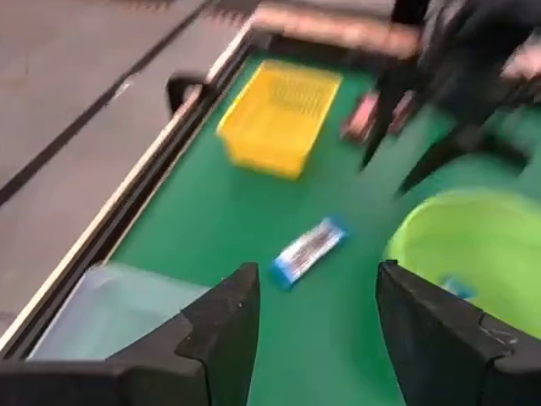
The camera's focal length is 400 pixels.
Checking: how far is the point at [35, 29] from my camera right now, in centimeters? approx. 250.4 centimeters
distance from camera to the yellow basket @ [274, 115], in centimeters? approx. 56.5 centimeters
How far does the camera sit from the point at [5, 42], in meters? approx. 2.406 meters
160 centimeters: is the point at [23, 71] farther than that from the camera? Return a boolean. true
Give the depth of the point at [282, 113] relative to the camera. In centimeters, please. approx. 56.8 centimeters
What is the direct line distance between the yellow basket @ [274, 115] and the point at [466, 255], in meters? approx. 0.321 meters
